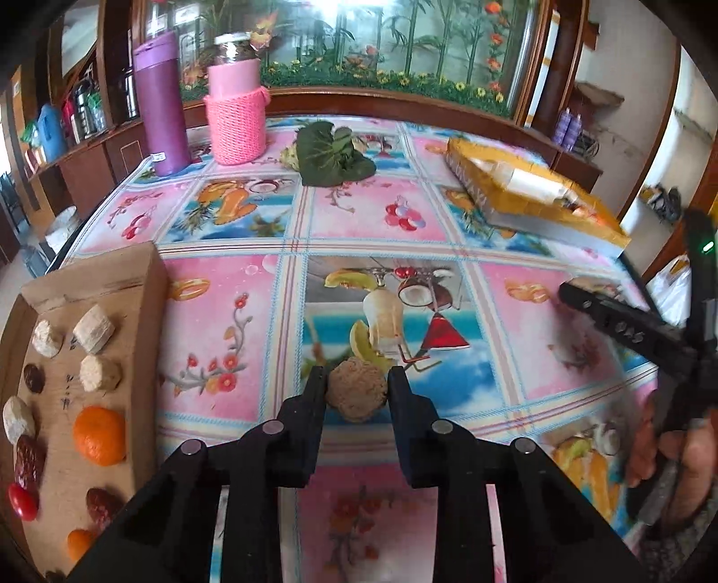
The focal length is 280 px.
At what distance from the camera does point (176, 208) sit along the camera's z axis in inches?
9.75

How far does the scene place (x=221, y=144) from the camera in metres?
0.289

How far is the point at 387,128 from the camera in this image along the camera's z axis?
0.411 metres

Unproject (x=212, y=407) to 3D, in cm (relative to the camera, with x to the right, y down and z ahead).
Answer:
(-8.2, 6.0, 13.3)

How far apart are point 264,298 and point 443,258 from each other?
148 mm

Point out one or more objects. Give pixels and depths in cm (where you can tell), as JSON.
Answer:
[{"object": "cardboard tray", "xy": [135, 287], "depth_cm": 17.0}, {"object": "wooden board", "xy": [112, 314]}]

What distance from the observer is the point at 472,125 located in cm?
101.3

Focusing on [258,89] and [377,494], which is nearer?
[377,494]

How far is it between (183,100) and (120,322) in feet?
4.280

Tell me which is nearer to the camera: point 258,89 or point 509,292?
point 509,292

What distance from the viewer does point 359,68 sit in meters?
0.876

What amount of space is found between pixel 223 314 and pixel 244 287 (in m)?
0.027

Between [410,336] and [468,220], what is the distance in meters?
0.171

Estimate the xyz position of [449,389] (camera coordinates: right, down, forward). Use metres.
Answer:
(0.056, 0.053, 0.155)

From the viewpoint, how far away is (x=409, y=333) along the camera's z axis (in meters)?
0.178

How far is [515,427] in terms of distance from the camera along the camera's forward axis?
0.459 feet

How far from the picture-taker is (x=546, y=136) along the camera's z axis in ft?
3.397

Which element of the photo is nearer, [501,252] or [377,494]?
[377,494]
